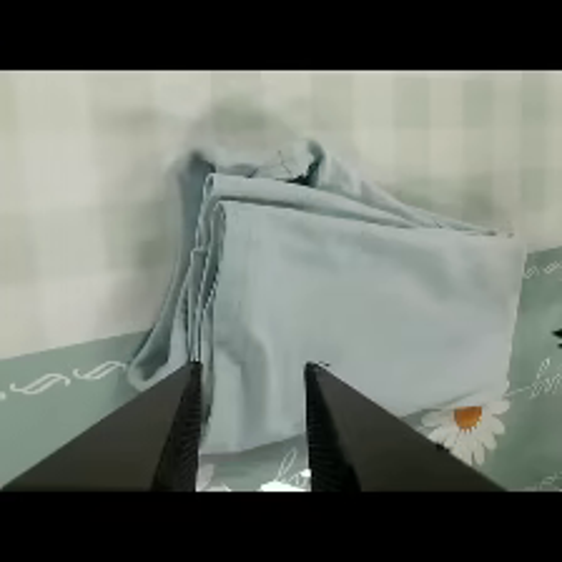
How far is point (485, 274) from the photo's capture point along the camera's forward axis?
0.523 m

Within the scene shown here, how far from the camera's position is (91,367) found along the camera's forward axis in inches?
13.83

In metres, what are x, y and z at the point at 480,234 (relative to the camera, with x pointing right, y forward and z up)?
(0.187, 0.517, 0.048)

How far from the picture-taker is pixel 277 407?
0.423 m

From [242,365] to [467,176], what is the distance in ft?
0.846

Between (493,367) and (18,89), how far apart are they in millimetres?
447

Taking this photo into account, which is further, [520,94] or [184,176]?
[520,94]

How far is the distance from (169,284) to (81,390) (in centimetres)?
8.1

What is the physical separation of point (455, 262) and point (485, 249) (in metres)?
0.036

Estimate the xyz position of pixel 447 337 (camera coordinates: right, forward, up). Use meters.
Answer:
(0.158, 0.513, -0.040)

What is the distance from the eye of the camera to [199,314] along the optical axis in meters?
0.383

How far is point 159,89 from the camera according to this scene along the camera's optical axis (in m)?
0.356

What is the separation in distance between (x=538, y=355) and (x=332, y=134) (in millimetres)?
321

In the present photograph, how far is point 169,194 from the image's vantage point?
0.367 meters

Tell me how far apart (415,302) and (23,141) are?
313 millimetres

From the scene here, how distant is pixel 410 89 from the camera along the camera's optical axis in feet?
1.518

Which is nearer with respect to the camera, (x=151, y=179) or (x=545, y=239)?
(x=151, y=179)

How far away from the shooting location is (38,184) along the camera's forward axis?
326 millimetres

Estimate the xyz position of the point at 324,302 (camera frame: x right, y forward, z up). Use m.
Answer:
(0.046, 0.437, -0.008)

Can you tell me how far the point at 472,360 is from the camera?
0.534 m
